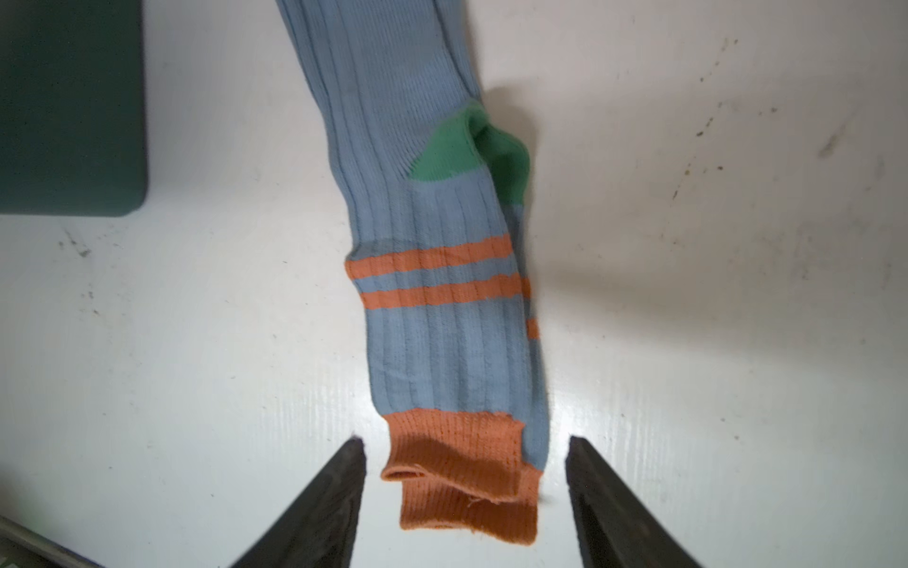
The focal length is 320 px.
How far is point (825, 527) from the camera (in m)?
0.138
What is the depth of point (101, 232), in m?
0.249
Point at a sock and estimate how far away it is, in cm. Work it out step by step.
Pixel: (433, 270)
Edge pixels: (354, 282), (512, 247)
Size in the image = sqrt((512 - 354)**2 + (282 - 247)**2) = 162 px
True size ~ 8.9 cm
Depth = focal length * true size / size in the image = 320 * 8.9 / 162 = 17.6 cm
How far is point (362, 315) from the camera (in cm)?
19.2
